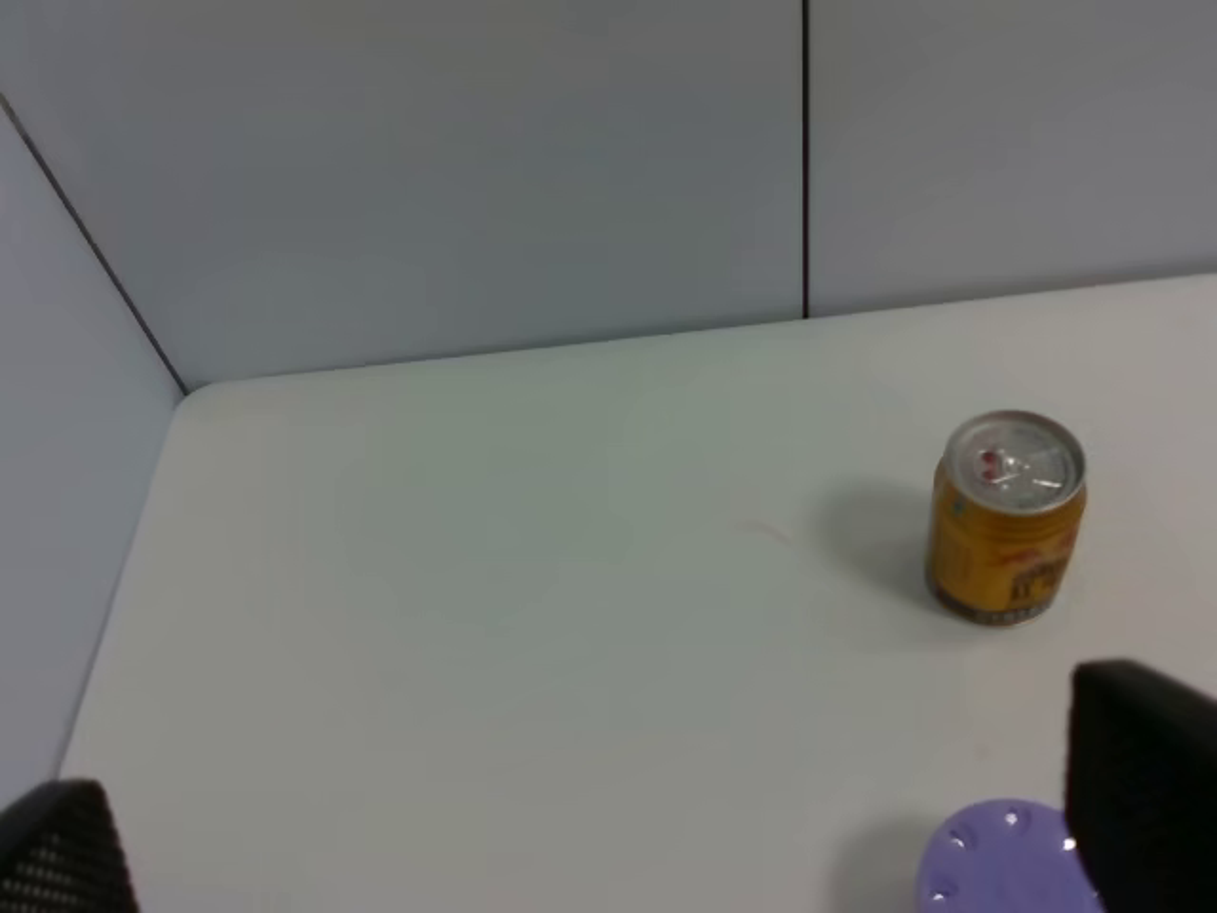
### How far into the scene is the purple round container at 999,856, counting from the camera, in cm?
Roughly 44.1 cm.

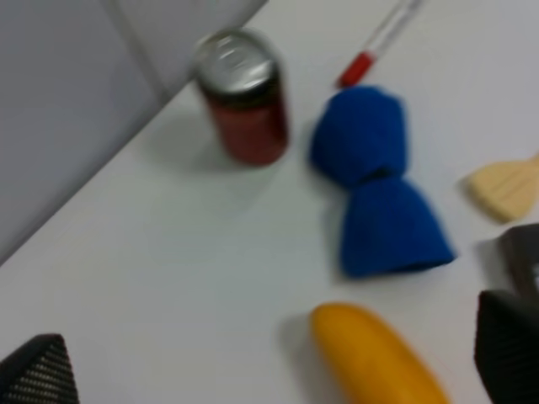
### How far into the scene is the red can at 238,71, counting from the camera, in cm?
Roughly 35.7 cm.

